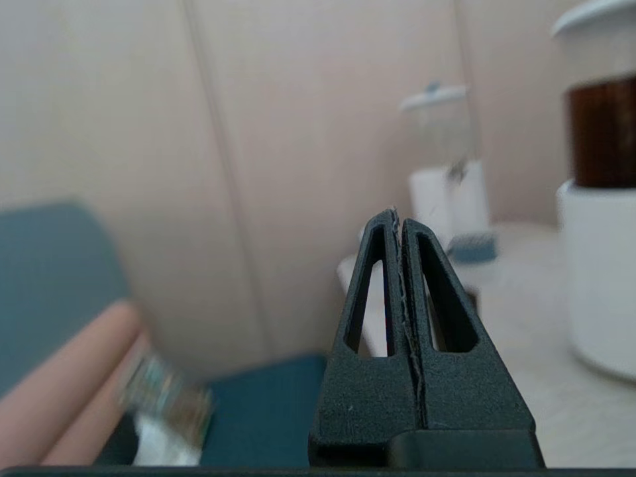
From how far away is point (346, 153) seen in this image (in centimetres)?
143.1

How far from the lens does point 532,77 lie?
1.440 metres

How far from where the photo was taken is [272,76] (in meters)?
1.351

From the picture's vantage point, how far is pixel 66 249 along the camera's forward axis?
115.3cm

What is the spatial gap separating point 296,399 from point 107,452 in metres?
0.486

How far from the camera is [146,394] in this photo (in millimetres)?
1082

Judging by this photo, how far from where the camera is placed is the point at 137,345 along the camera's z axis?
125.3 cm

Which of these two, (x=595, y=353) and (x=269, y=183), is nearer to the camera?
(x=595, y=353)

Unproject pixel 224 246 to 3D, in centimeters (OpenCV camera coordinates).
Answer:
(-30.2, 2.7, 145.5)

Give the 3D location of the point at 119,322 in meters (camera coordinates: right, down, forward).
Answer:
(-0.529, 0.227, 1.200)

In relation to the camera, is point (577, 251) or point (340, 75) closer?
point (577, 251)

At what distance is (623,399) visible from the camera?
0.476 metres

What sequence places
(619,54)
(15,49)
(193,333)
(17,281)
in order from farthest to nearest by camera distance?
1. (193,333)
2. (15,49)
3. (17,281)
4. (619,54)

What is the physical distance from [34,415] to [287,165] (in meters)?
0.923

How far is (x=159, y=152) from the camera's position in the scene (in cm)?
136.0

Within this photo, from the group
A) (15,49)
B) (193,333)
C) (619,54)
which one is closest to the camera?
(619,54)

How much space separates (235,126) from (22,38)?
1.967 ft

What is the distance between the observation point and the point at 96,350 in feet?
3.447

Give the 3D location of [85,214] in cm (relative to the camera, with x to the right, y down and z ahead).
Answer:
(-65.1, -6.6, 127.0)

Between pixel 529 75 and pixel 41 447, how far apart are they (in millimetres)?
1665

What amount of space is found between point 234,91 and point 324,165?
0.359 meters

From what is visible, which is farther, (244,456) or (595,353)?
(244,456)

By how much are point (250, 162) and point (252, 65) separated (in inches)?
11.47
